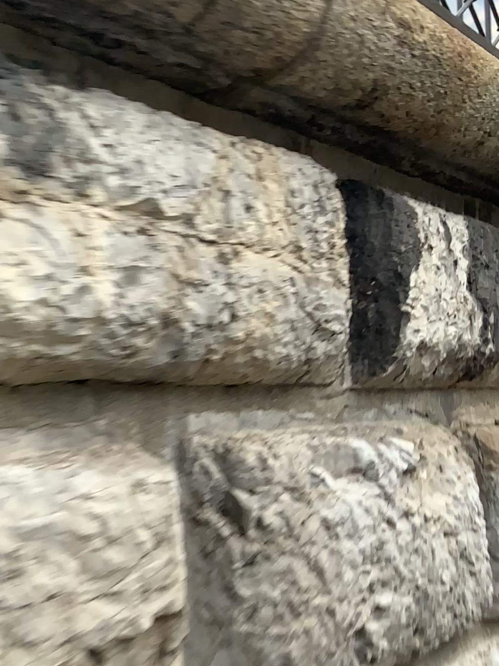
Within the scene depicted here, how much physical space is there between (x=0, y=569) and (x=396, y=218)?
88cm

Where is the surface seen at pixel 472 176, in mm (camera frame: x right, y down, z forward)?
(453, -317, 1663)

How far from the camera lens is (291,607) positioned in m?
0.98

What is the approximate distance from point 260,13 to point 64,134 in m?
0.29

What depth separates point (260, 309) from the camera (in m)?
1.03

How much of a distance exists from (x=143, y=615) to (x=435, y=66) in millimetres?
893

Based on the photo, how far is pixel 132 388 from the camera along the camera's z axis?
38.7 inches

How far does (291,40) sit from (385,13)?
173 millimetres

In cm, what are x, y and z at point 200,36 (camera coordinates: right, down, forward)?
(-6, -34, 94)

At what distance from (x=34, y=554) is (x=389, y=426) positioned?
0.75m

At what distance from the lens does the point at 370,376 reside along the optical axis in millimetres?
1323

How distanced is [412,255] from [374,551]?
19.5 inches

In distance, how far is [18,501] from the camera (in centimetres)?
71

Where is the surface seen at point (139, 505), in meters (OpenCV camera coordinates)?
(-0.11, 0.18, 0.82)

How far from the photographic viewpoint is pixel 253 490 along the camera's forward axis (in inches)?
38.5

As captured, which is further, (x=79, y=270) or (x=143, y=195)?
(x=143, y=195)

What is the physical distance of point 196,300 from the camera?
3.06ft

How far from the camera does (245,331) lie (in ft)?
3.32

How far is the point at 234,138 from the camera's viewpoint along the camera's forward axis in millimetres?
1034
